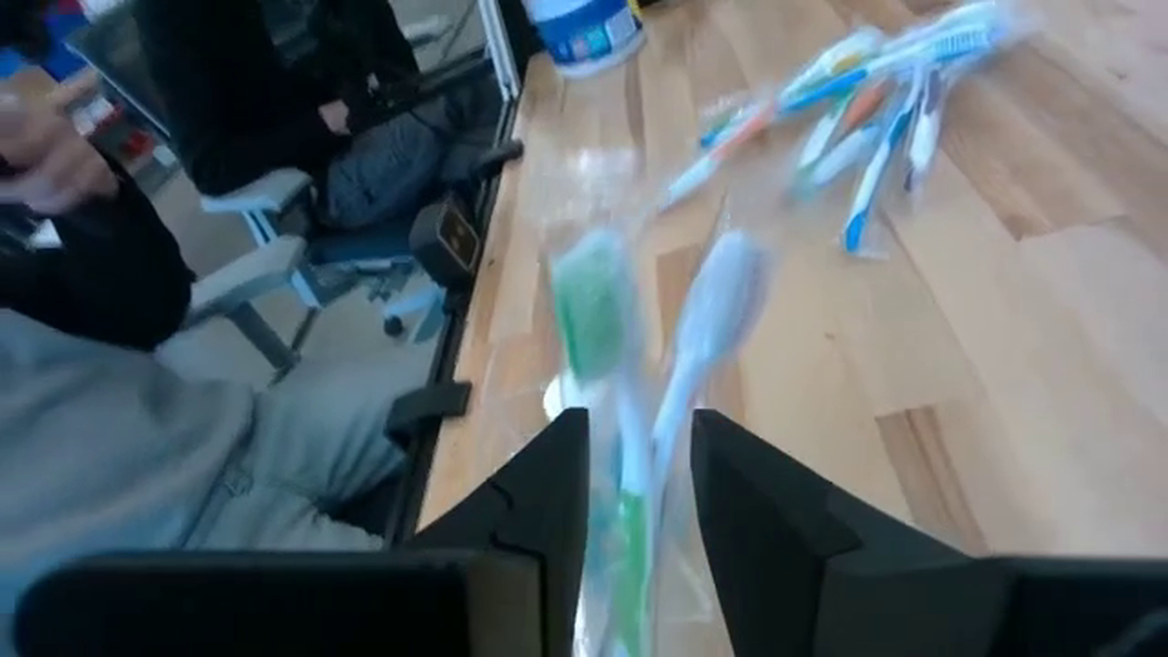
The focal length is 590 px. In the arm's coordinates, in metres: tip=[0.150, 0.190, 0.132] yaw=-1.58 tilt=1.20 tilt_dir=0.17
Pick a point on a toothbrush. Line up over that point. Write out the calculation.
Toothbrush: pixel (873, 174)
Spot straight below the gripper: below the picture
Error right in the picture ≈ 0.106 m
Error up in the picture ≈ 0.238 m
Picture right, in the arm's axes = (cos(yaw), sin(yaw)) = (cos(-1.58), sin(-1.58)) = (-0.009, -1.000)
Picture up, in the arm's axes = (-sin(yaw), cos(yaw)) = (1.000, -0.009)
Move = error right * picture right + error up * picture up = 0.106 * (-0.009, -1.000) + 0.238 * (1.000, -0.009) = (0.237, -0.108) m
New position = tip + move = (0.150, 0.190) + (0.237, -0.108) = (0.387, 0.082) m
Distance to move = sqrt(0.237^2 + (-0.108)^2) = 0.260 m
Lined up to begin with (within 0.02 m)? 0.260 >= 0.02, so no
